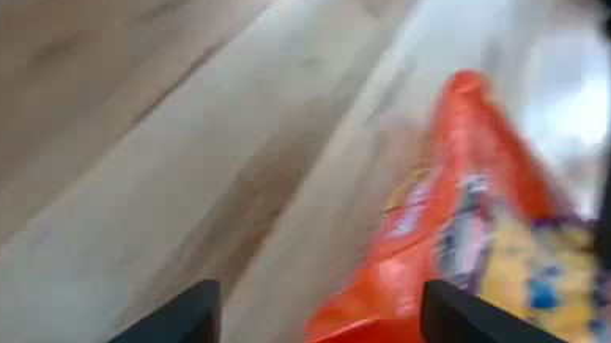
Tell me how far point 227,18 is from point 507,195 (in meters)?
0.103

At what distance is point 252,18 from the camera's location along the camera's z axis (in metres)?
0.171

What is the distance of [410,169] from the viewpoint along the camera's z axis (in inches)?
7.40

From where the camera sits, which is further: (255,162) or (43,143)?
(255,162)

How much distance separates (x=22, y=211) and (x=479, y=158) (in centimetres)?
12.8

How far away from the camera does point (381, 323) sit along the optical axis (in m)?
0.110

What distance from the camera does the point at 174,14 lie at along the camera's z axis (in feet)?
0.490

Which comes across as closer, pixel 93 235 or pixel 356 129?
pixel 93 235

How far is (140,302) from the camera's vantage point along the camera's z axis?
10.5 centimetres

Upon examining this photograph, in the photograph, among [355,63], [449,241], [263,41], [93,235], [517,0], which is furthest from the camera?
[517,0]

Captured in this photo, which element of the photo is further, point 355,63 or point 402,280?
point 355,63

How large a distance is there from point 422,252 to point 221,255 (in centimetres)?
4.9

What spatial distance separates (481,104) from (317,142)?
0.201 ft

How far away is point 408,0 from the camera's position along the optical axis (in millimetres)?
248

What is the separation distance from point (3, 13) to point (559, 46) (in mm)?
344

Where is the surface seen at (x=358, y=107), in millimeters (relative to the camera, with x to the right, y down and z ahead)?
(18, -22, 185)

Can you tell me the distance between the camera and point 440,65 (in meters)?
0.239

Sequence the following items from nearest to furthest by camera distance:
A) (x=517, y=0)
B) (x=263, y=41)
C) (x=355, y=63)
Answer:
(x=263, y=41), (x=355, y=63), (x=517, y=0)

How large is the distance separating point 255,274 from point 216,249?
0.012m

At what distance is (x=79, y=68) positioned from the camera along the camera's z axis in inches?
4.80

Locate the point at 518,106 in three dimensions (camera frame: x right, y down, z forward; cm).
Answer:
(11.0, -3.3, 27.3)

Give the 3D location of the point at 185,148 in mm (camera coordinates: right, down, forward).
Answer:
(-31, -6, 131)

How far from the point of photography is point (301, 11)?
0.190 metres
